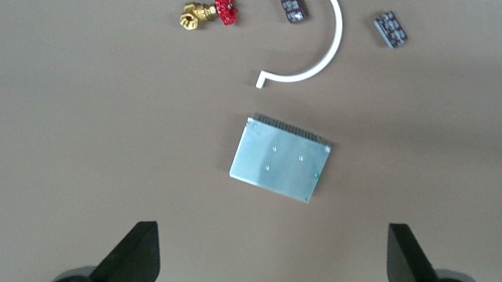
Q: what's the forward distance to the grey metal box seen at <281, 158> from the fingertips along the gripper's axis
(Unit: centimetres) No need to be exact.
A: roughly 42 cm
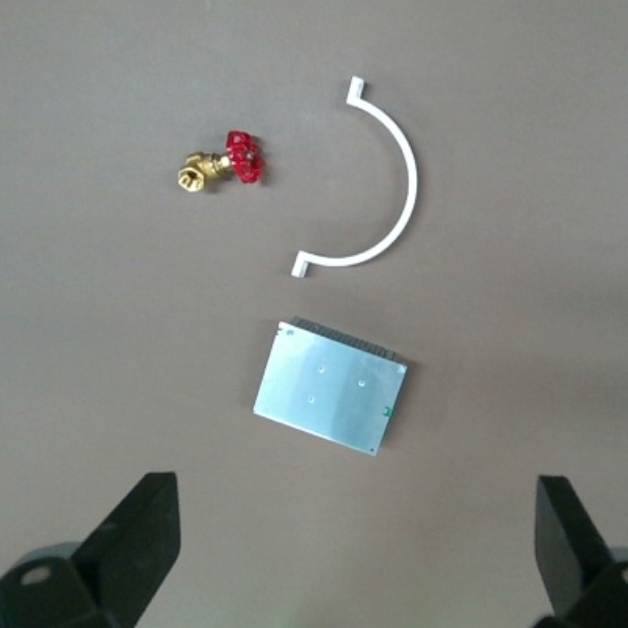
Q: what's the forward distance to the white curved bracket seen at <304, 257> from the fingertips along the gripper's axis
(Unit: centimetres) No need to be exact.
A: roughly 43 cm
